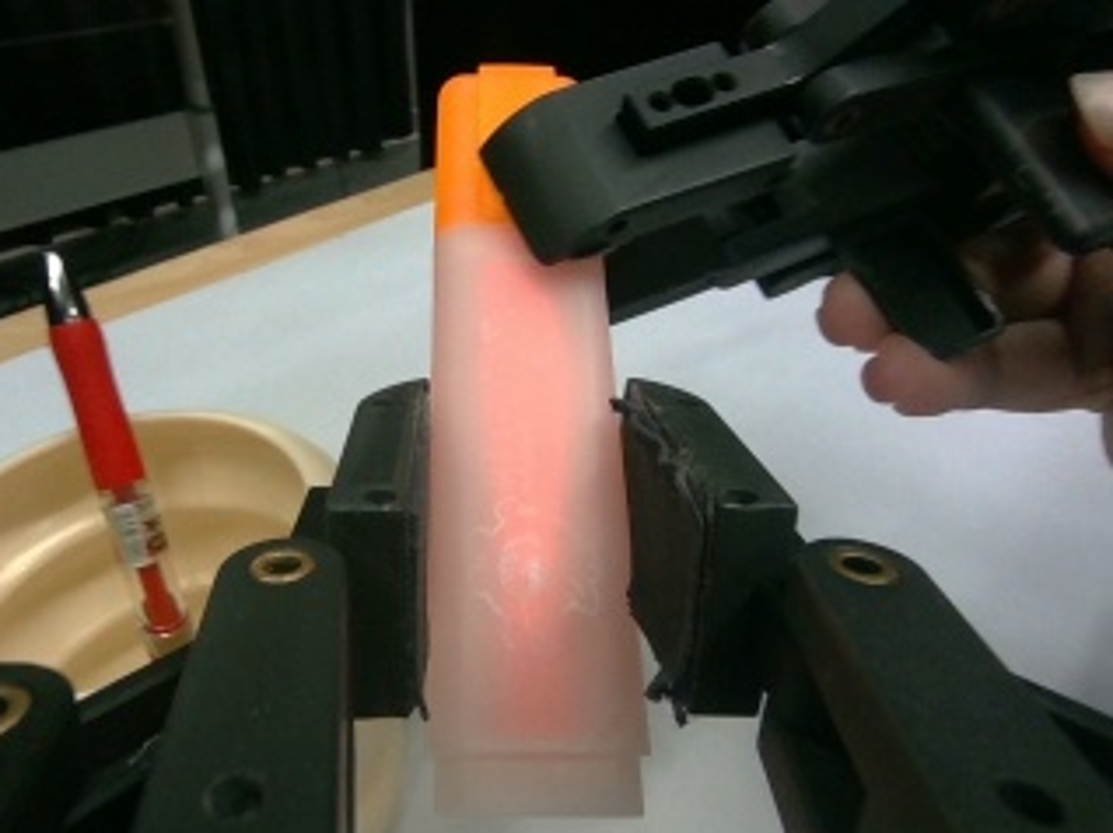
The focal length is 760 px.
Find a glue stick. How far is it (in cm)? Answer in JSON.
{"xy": [533, 687], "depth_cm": 8.0}
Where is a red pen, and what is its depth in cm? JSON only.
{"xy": [75, 337], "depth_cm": 16.8}
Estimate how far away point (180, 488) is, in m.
0.195
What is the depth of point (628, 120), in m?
0.106
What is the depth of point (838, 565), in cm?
7.0
